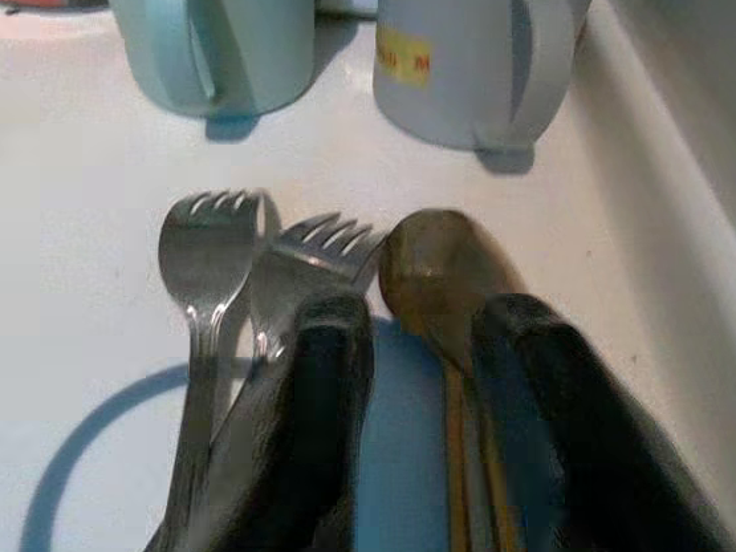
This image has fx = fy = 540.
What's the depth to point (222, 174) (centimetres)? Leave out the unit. 19.1
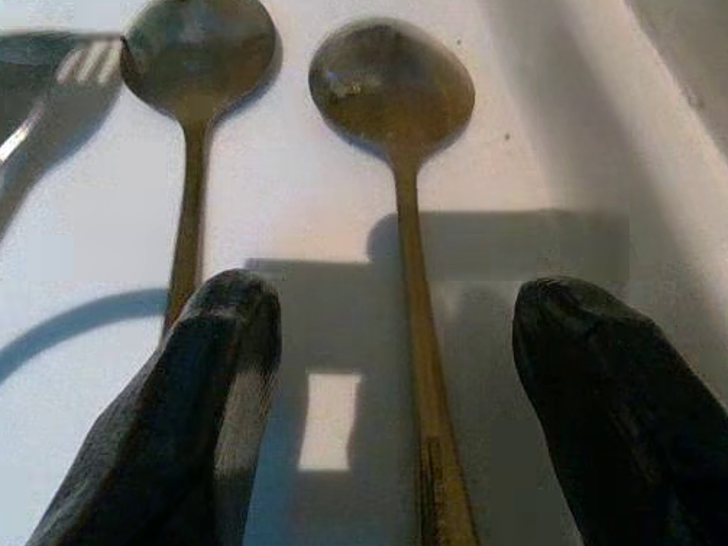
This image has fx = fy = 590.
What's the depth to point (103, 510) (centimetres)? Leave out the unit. 5.6
